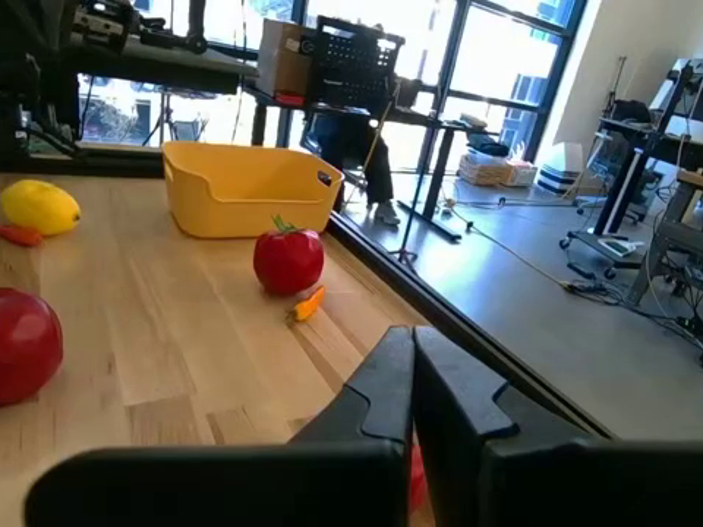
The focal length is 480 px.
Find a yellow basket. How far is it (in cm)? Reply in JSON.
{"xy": [236, 185], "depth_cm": 64.7}
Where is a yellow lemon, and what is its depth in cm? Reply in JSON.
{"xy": [40, 207], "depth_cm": 45.2}
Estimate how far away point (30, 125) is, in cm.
62.8
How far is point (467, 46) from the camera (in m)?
4.426
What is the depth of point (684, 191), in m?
2.709
